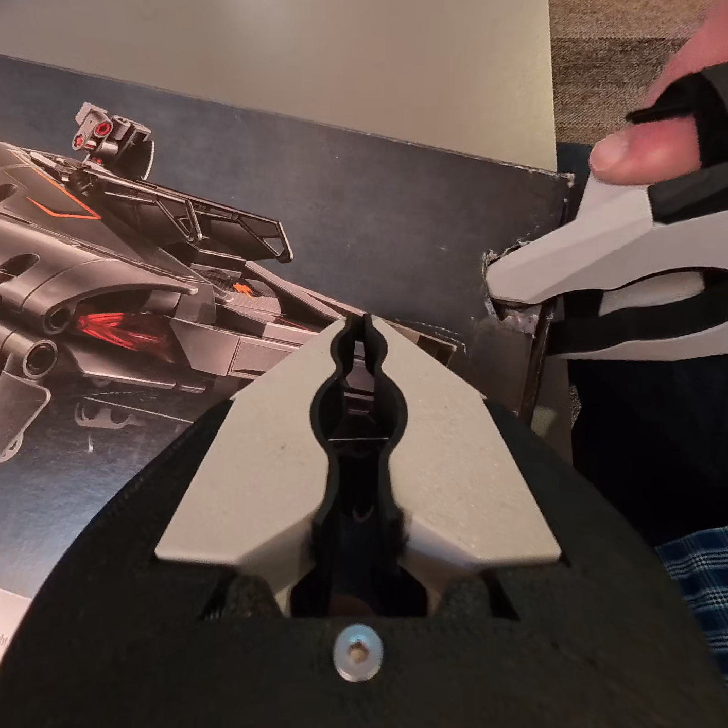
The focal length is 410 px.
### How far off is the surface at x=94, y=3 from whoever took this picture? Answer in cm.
I'd say 26.1 cm.

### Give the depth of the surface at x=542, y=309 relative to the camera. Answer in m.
About 0.150 m.

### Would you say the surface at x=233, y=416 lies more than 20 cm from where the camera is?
no

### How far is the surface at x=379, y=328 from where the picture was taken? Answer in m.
0.123 m, roughly.

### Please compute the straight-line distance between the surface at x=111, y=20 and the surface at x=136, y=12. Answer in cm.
Just about 1.6 cm.

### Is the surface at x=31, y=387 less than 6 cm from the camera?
no

